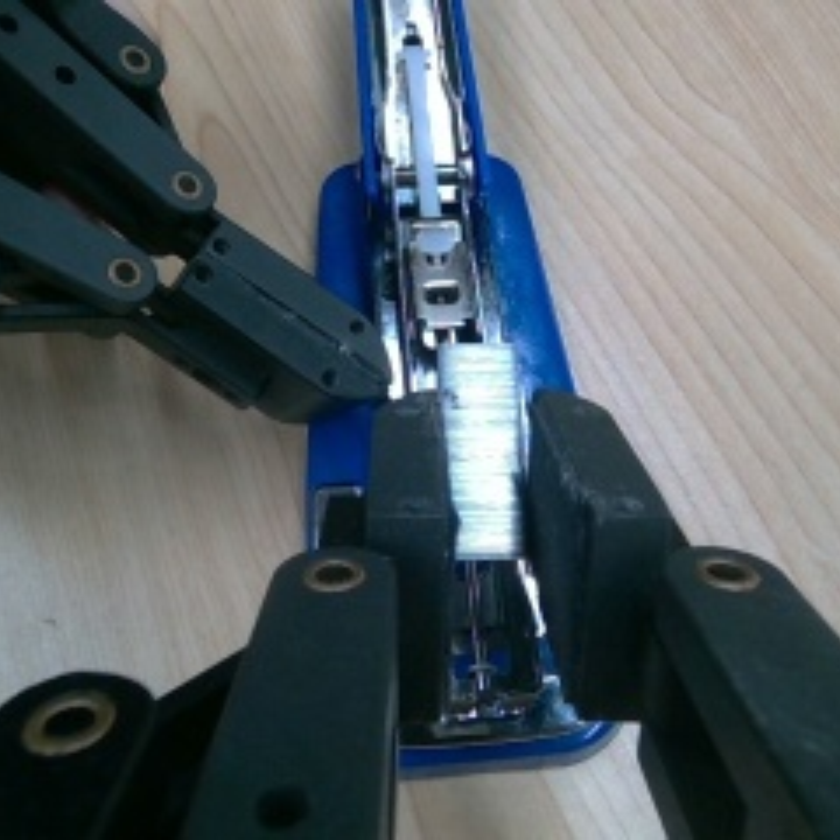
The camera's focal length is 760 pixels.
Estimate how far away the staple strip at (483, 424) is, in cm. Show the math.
Real size ~ 2.8 cm
Endpoints: (483, 344), (483, 558)
Size in pixels = 558 - 344 = 214 px
Depth = focal length * real size / size in pixels = 760 * 2.8 / 214 = 9.9 cm
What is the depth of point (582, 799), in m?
0.134
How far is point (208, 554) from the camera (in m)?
0.153
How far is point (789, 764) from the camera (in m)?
0.049
